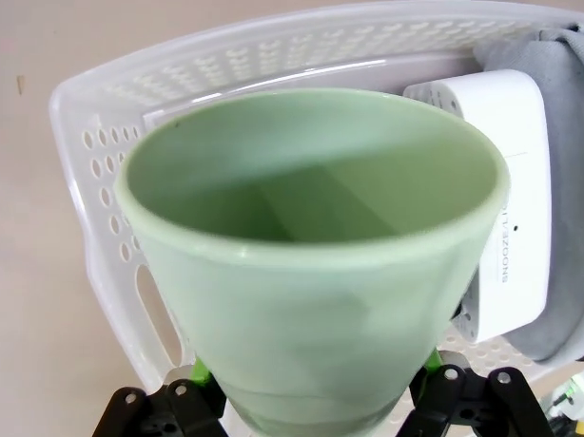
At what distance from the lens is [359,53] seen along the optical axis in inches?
6.31

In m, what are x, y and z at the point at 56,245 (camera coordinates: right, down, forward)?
(-0.154, 0.017, 0.188)

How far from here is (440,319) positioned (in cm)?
6.8

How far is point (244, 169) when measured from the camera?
11.1 centimetres

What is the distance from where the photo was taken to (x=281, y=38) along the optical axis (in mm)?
111

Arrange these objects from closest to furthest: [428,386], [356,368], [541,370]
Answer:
1. [356,368]
2. [428,386]
3. [541,370]

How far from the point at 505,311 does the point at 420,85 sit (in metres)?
0.12

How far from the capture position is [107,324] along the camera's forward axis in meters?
0.21

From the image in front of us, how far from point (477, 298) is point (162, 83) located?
0.559 ft

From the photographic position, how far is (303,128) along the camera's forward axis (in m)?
0.11

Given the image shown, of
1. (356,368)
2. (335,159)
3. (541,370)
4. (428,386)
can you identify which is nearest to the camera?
(356,368)

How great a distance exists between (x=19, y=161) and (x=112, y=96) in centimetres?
11.8

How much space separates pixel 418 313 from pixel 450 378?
2.01 inches

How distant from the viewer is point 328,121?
10.8 cm

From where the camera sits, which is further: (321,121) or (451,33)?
(451,33)

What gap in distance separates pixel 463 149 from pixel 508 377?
7.2 centimetres

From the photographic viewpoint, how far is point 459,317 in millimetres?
167

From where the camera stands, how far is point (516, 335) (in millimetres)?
176

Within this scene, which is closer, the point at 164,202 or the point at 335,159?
the point at 164,202

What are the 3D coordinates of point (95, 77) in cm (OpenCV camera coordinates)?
(-6.8, -5.0, 10.0)

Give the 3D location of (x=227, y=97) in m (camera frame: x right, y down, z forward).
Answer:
(-0.034, -0.065, 0.176)

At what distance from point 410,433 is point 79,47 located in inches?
9.35
